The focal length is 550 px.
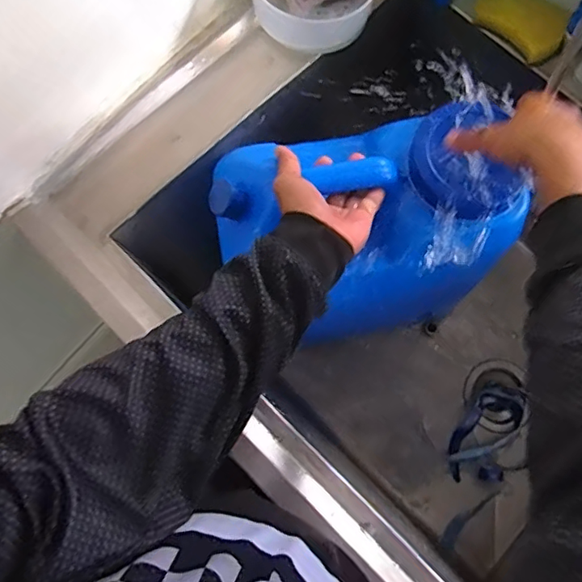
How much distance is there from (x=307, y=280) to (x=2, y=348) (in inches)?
16.76

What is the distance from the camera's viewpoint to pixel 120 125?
60.9 centimetres

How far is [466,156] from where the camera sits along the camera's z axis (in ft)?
1.67

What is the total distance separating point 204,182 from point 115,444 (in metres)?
0.32

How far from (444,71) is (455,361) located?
0.48m

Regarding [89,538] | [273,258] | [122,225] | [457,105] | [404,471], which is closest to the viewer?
[89,538]

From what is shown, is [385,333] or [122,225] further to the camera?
[385,333]

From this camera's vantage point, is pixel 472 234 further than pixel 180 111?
No

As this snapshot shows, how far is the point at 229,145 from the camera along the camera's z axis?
0.60m

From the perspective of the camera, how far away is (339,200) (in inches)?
21.11

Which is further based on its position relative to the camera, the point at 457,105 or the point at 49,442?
the point at 457,105

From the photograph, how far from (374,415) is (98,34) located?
649mm

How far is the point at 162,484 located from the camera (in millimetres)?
375

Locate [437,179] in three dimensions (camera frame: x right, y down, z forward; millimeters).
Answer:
(142, -108, 508)

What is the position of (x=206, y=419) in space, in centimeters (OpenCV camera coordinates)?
(-5.3, 8.4, 38.8)

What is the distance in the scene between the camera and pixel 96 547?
32.2cm

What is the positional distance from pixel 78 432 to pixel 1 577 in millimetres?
79

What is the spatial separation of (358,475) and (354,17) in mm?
658

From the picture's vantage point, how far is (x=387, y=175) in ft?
1.72

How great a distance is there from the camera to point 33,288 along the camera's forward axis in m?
0.66

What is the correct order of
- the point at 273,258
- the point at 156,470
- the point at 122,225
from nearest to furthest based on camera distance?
the point at 156,470, the point at 273,258, the point at 122,225

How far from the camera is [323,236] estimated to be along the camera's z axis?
0.43m

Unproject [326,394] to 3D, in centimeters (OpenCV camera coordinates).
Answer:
(6.3, 16.2, 90.3)
